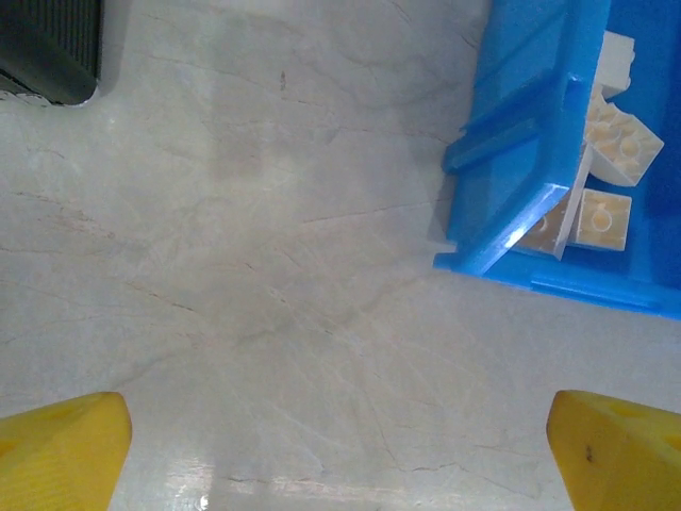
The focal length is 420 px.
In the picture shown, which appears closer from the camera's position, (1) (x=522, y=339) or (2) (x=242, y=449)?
(2) (x=242, y=449)

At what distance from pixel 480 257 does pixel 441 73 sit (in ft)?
0.420

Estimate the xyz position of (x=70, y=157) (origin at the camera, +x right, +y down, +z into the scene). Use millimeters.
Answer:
(-143, -54, 224)

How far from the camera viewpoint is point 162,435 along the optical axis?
23.2cm

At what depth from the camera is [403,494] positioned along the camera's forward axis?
25.2 cm

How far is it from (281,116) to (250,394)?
0.160m

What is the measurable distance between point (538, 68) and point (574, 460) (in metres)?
0.150

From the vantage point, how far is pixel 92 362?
227 mm

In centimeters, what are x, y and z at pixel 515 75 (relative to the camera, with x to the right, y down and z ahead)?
(8.5, -8.5, 19.4)

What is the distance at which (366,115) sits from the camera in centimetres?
24.6

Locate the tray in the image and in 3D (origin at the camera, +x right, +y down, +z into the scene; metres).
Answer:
(521, 181), at (0.073, -0.030, 0.163)

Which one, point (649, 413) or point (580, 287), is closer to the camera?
point (649, 413)

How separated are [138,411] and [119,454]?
0.522 feet

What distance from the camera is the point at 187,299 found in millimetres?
233

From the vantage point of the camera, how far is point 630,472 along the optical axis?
0.069m

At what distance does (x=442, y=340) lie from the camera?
254 millimetres

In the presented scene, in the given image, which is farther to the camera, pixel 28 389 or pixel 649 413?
pixel 28 389

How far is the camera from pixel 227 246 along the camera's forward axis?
0.236m
